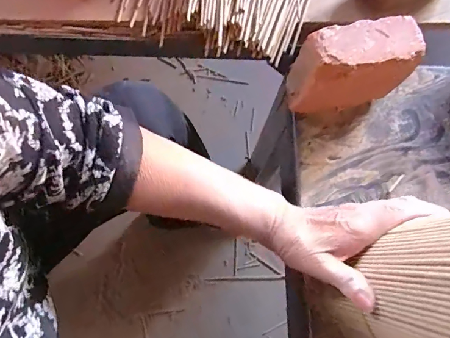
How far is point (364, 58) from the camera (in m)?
0.409
